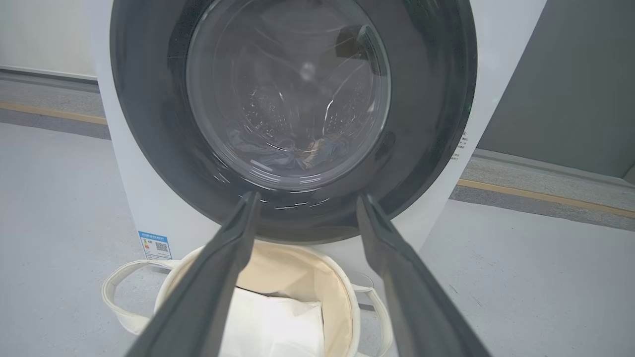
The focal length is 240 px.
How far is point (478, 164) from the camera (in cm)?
128.9
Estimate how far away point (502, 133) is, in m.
1.299
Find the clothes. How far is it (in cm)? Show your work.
Location: (309, 152)
Opposite edges: (231, 146), (344, 155)
Span in pixels = sqrt((344 - 231)^2 + (155 - 146)^2) = 113 px
True span ≈ 21.0 cm
Distance from the camera = focal length * true span / span in pixels = 240 * 21.0 / 113 = 44.6 cm
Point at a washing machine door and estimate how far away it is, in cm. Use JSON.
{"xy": [149, 124], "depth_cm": 36.0}
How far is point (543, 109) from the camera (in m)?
1.219
